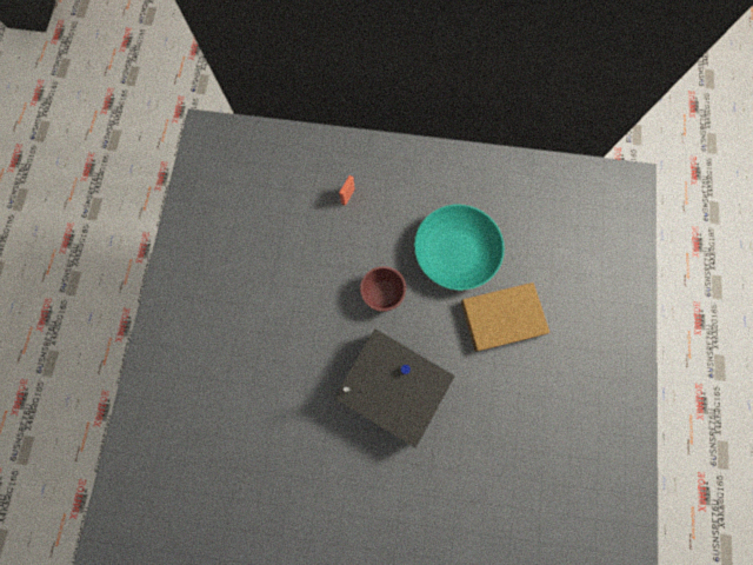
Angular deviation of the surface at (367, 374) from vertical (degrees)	90
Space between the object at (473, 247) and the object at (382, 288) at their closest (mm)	41
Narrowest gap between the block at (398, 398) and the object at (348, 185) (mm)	269
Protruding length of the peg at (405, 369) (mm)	18
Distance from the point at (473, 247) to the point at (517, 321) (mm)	171
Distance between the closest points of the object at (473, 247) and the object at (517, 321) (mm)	18
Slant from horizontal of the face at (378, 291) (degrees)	1
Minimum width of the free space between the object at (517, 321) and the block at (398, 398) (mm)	69
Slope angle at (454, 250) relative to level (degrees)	0
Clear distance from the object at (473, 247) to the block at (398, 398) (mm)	137
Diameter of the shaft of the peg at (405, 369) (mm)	15
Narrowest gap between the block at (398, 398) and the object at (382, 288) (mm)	37
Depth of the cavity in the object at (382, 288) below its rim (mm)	43
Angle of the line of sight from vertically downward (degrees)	13
